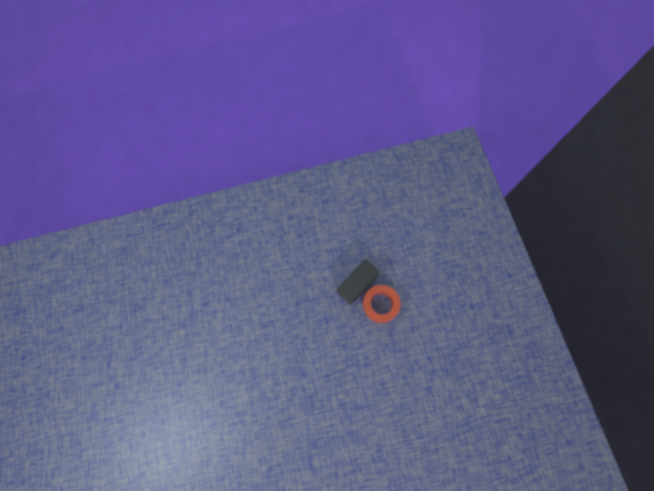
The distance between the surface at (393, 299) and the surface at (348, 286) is 67 mm.
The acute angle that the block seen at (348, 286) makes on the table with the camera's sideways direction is 46 degrees.
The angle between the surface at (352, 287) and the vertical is 90 degrees.
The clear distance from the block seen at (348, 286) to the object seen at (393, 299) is 5 mm.
